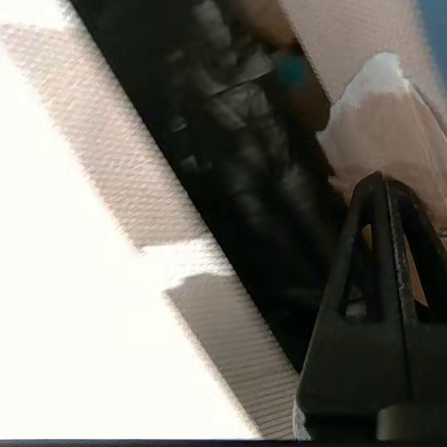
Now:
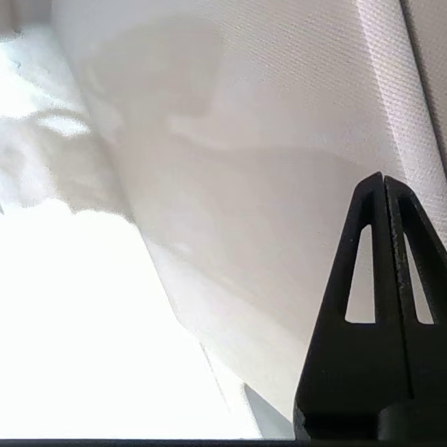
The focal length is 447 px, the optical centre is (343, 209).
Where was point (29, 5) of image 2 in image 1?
out of view
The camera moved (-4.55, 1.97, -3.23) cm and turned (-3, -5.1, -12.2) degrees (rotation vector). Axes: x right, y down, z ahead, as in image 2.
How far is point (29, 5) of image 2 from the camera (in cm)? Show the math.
In image 1: out of view, so can't triangulate
Estimated depth ≈ 48.7 cm
